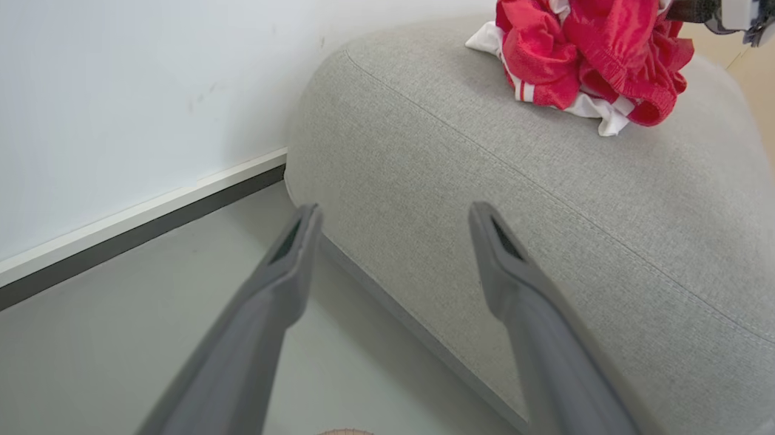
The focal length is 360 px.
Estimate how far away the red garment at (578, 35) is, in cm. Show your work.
Real size ≈ 15.1 cm
Edge pixels: (504, 35), (676, 36)
Size in the image = sqrt((676 - 504)^2 + (36 - 35)^2) = 172 px
Distance = focal length * real size / size in the image = 360 * 15.1 / 172 = 31.6 cm
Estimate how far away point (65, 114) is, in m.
0.343
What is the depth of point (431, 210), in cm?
35.2
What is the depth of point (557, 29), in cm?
32.8
